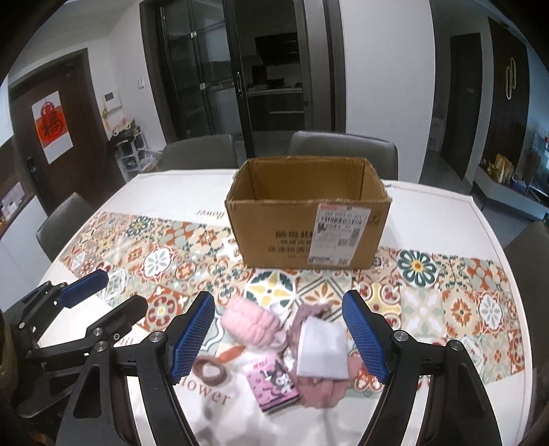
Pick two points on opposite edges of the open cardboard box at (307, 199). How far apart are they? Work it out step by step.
Actual size ~ 20.6 cm
Edge pixels: (307, 269), (308, 156)
Size in the image = sqrt((308 - 307)**2 + (269 - 156)**2) = 113 px
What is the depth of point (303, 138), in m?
0.644
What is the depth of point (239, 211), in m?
0.290
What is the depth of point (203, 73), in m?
1.225
